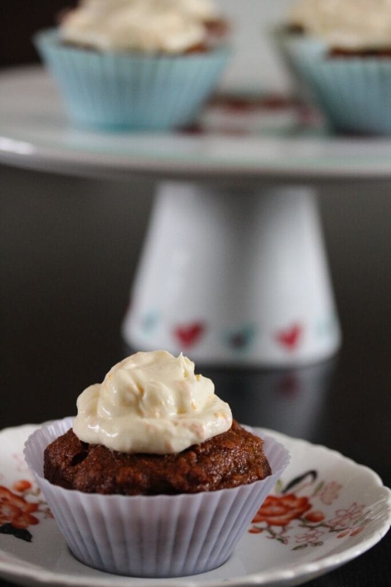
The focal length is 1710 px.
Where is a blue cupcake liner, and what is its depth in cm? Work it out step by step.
Pixel: (130, 83)
Edges: (53, 75), (212, 91)
Size in pixels = √((212 - 53)² + (91 - 75)²) = 160 px
True size ≈ 6.4 cm
Distance from the camera = focal length · true size / size in pixels = 1710 · 6.4 / 160 = 68.4 cm
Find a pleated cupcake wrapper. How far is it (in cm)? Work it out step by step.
Pixel: (151, 519)
Edges: (52, 512), (247, 526)
Size in pixels = √((247 - 52)² + (526 - 512)²) = 196 px
True size ≈ 5.0 cm
Distance from the camera = focal length · true size / size in pixels = 1710 · 5.0 / 196 = 43.6 cm
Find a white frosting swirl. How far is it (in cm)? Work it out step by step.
Pixel: (151, 407)
Edges: (78, 411), (224, 402)
Size in pixels = √((224 - 78)² + (411 - 402)²) = 146 px
True size ≈ 3.8 cm
Distance from the camera = focal length · true size / size in pixels = 1710 · 3.8 / 146 = 44.5 cm
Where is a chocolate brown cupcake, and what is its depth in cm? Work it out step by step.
Pixel: (158, 469)
Edges: (44, 469), (267, 462)
Size in pixels = √((267 - 44)² + (469 - 462)²) = 223 px
True size ≈ 5.7 cm
Distance from the camera = focal length · true size / size in pixels = 1710 · 5.7 / 223 = 43.7 cm
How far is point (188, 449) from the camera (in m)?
0.44
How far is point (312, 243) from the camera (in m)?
0.72
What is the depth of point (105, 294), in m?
0.81
